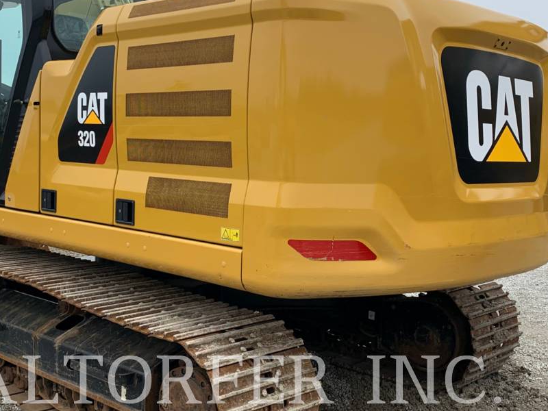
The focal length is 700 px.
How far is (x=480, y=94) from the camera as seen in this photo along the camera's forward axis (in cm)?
299

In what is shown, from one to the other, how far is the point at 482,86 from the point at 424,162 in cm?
49

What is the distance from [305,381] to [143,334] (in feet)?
2.71

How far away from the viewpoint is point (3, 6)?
3913 millimetres

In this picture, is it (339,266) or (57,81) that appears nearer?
(339,266)

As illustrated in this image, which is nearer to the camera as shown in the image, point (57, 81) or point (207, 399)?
point (207, 399)

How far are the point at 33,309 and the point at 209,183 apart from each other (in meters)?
1.58

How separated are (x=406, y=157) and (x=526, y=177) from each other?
807 millimetres

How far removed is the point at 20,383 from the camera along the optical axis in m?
3.89

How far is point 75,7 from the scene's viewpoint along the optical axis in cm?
397

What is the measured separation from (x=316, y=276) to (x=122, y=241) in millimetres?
989

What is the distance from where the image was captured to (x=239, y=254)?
270 centimetres

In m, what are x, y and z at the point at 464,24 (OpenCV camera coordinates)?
(0.78, -0.75, 2.92)

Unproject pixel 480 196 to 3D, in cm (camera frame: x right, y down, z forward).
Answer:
(86, -4, 299)

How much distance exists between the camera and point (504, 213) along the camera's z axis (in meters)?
3.10

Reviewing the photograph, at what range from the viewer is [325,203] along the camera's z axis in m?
2.64

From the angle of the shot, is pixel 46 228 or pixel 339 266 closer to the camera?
pixel 339 266

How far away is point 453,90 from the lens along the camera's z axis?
289 centimetres

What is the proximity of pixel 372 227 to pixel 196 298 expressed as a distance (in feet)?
3.42

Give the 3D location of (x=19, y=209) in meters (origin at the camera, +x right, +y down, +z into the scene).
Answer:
(-1.40, 0.02, 3.73)

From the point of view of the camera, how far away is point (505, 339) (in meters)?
4.21
